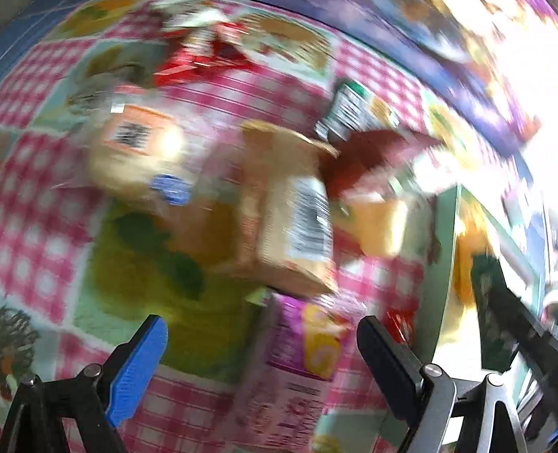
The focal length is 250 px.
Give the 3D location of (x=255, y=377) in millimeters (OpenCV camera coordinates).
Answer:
(-11, 73, 107)

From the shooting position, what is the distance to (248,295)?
144 mm

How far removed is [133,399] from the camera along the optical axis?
60mm

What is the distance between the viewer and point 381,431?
0.464ft

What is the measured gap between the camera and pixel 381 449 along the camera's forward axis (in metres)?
0.14

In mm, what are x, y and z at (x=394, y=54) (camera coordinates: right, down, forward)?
(157, -231, 253)

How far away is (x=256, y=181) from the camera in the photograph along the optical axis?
0.408 feet

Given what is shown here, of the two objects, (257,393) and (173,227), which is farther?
(173,227)

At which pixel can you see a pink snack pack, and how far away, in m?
(290, 382), 0.104 m

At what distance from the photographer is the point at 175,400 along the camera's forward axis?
115 millimetres

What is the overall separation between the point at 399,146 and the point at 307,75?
137mm

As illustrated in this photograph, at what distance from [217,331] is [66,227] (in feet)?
0.40

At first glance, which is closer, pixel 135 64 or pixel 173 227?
pixel 173 227

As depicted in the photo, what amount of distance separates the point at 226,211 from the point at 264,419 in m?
0.12

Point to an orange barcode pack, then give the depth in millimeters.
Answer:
[295,225], 121 millimeters

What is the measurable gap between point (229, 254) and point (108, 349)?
97mm

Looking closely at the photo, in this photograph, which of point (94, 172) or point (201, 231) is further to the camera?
point (201, 231)

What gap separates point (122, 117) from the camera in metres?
0.10

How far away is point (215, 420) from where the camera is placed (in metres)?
0.12
